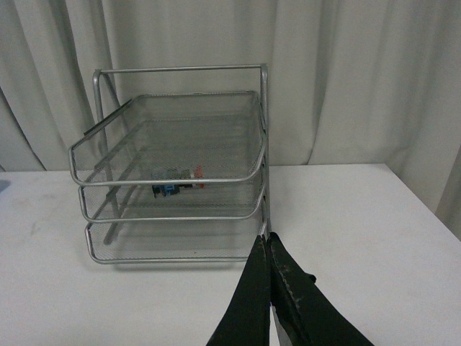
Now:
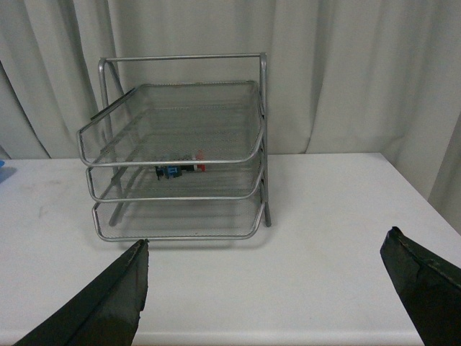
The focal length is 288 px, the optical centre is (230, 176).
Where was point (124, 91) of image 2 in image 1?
[120, 103]
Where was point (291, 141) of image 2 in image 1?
[293, 152]
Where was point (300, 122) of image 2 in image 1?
[302, 133]
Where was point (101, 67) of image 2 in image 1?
[96, 79]
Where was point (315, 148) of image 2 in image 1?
[318, 159]
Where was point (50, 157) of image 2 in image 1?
[45, 169]
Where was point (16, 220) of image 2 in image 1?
[7, 238]
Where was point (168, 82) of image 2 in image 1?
[165, 93]
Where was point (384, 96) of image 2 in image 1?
[389, 107]
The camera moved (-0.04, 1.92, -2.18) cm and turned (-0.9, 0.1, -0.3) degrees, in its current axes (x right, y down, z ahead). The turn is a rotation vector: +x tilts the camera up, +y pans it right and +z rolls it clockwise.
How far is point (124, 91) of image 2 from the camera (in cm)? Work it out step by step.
In image 1: (120, 103)
Lens distortion: small
With the camera's turn undone = (120, 103) rotated by (0.9, -0.1, 0.3) degrees = (119, 98)
Parallax in y = 98 - 91 = 7 px, too small to triangulate
Depth: about 63.0 cm
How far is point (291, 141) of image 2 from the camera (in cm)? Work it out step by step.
In image 1: (293, 152)
Lens distortion: small
With the camera's turn undone = (293, 152) rotated by (0.9, -0.1, 0.3) degrees = (293, 148)
Parallax in y = 148 - 141 = 7 px, too small to triangulate
Depth: about 70.3 cm
